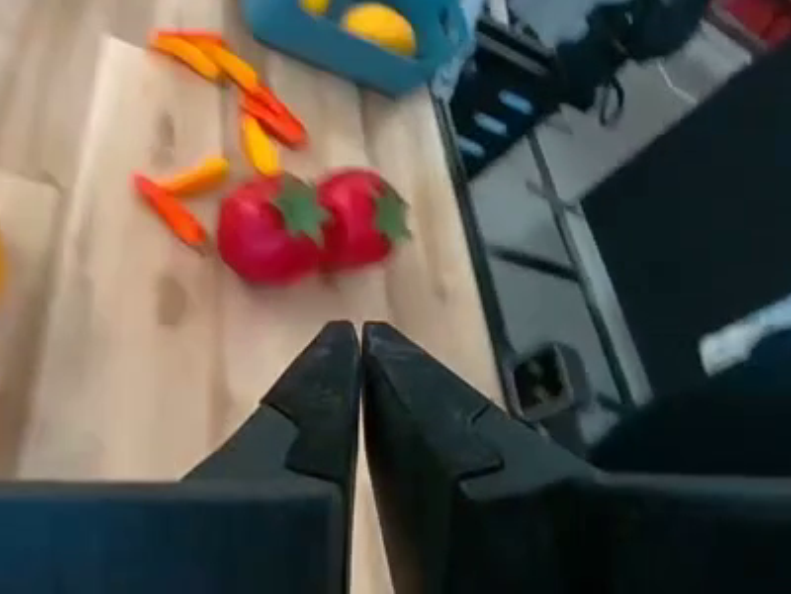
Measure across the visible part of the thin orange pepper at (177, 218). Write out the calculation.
True size ≈ 5.9 cm
Opposite edges: (134, 175), (203, 244)
Size in the image = √((203 − 134)² + (244 − 175)²) = 98 px
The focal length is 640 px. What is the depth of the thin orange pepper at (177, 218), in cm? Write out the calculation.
Depth = focal length × true size ÷ size in the image = 640 × 5.9 ÷ 98 = 38.5 cm
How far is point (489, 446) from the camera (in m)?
0.064
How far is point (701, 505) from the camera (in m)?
0.035
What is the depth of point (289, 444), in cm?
6.4
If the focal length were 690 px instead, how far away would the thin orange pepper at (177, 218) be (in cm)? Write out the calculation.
Depth = focal length × true size ÷ size in the image = 690 × 5.9 ÷ 98 = 41.5 cm
